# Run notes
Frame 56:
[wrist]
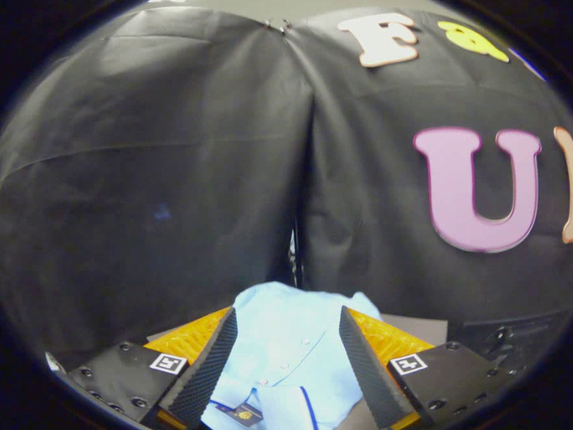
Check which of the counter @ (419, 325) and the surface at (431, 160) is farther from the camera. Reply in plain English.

It would be the surface at (431, 160).

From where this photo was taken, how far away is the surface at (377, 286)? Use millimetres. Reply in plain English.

I'd estimate 499 mm.

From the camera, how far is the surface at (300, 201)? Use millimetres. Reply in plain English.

Looks like 535 mm.

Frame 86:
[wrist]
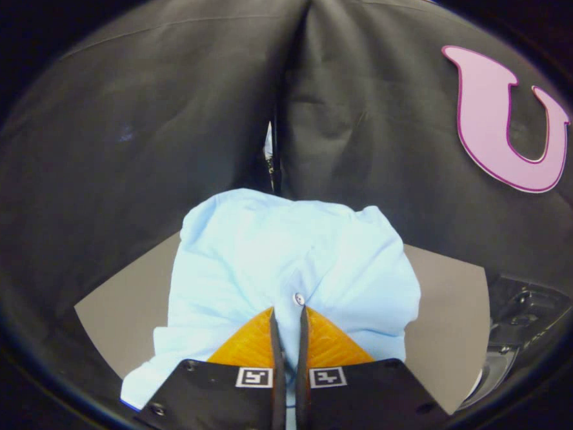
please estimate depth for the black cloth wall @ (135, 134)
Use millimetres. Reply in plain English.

Looks like 169 mm.

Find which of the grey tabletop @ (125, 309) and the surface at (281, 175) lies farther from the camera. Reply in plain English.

Looks like the surface at (281, 175).

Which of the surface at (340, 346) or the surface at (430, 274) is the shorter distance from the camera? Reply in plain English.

The closer one is the surface at (340, 346).

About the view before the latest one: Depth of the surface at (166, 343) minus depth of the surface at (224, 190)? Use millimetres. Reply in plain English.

Close to -295 mm.

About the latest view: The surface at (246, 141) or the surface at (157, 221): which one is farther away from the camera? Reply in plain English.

The surface at (246, 141) is the farther one.

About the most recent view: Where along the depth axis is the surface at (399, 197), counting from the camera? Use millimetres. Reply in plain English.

I'd estimate 398 mm.

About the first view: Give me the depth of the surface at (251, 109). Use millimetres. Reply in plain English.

Maybe 389 mm.

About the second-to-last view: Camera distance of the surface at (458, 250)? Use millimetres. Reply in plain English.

344 mm.

